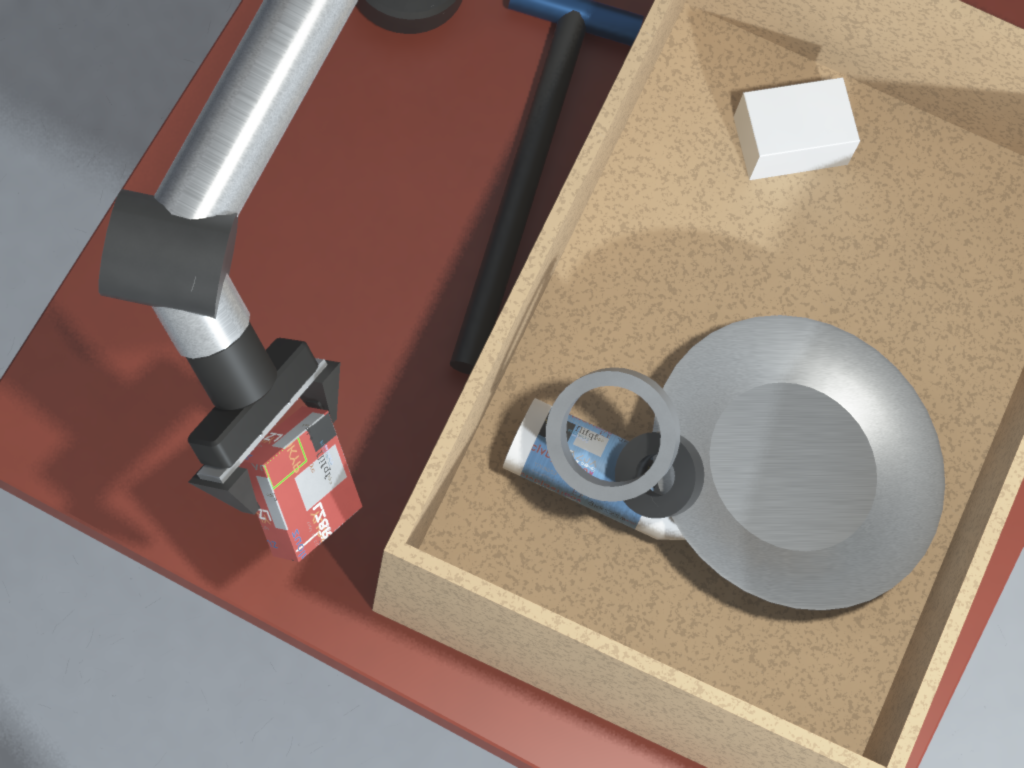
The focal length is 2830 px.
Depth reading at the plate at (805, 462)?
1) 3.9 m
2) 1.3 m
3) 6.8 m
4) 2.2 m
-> 4) 2.2 m
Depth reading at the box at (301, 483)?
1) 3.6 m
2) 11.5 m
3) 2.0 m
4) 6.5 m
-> 3) 2.0 m
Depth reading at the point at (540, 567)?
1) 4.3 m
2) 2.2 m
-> 2) 2.2 m
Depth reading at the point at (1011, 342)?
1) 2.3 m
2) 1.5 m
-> 1) 2.3 m
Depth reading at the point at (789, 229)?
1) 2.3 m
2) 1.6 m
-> 1) 2.3 m
